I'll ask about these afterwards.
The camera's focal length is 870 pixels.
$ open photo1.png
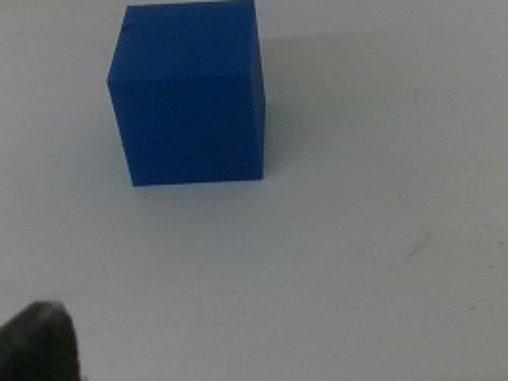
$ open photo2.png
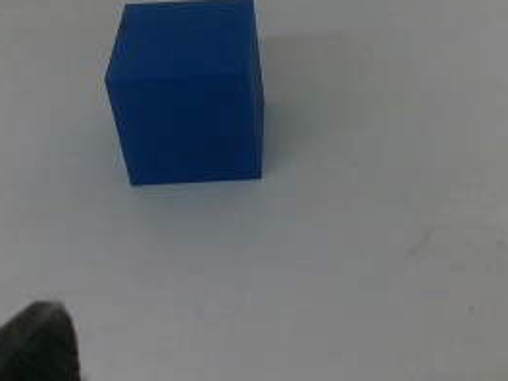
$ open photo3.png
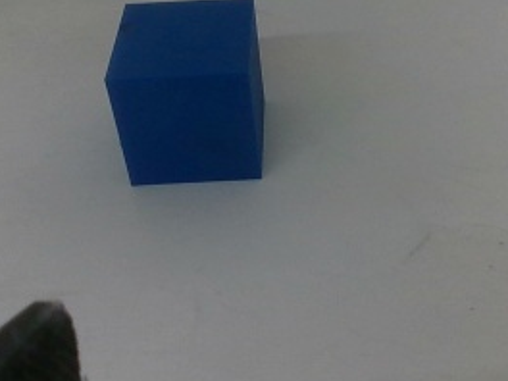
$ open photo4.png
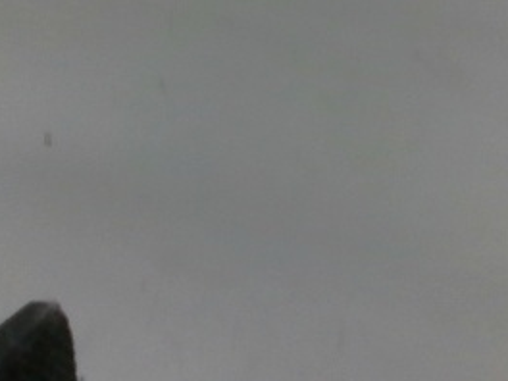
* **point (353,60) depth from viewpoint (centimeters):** 42.4
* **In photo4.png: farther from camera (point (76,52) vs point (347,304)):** point (76,52)
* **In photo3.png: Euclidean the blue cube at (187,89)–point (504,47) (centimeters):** 16.1
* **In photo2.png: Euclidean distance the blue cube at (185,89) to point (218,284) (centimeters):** 6.8
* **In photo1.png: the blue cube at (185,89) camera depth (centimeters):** 30.3
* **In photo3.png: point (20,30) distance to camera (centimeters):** 43.0
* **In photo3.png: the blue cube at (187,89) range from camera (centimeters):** 30.3
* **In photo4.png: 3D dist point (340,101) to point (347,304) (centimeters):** 12.0
